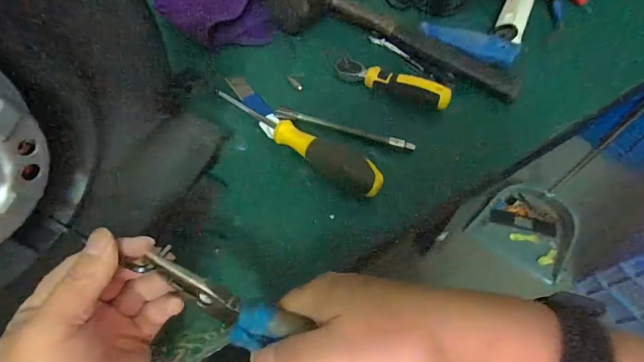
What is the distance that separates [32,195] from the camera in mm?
197

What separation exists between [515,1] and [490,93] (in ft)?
0.440

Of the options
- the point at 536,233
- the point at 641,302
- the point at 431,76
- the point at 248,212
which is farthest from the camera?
the point at 536,233

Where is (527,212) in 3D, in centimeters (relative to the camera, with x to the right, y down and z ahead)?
(66.9, 10.5, 121.1)

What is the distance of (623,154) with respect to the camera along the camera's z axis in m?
0.925

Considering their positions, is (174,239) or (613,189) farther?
(613,189)

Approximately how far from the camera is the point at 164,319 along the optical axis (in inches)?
9.22

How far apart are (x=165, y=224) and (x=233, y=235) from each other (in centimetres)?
5.5

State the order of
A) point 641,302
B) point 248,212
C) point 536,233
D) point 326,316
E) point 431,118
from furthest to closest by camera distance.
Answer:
point 536,233
point 641,302
point 431,118
point 248,212
point 326,316

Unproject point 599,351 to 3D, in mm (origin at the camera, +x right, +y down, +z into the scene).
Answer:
(115, 71, 154)

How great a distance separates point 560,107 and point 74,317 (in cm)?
135.8

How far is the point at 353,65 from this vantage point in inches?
15.72

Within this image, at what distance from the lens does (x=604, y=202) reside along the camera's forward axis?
100.2 centimetres

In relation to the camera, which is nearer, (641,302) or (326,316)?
(326,316)

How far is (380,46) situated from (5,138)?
360 millimetres

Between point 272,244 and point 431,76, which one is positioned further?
point 431,76

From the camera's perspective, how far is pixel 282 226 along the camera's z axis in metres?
0.318

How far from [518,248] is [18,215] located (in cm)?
123.2

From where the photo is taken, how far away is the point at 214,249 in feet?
0.981

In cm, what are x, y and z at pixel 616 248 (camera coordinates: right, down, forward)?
(76.6, 17.7, 97.0)

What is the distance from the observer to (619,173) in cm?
94.9

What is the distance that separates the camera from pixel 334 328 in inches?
6.74
